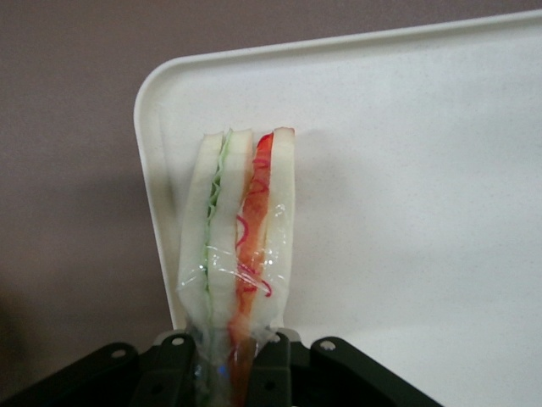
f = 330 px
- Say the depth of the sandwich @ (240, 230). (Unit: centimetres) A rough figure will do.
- 12 cm
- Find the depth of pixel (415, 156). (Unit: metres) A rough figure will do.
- 0.19 m
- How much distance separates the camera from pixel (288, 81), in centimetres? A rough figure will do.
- 19 cm
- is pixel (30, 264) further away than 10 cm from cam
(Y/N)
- Y
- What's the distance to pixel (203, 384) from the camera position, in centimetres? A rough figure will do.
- 11 cm
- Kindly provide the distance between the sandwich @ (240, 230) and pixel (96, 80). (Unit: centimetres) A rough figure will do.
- 15 cm
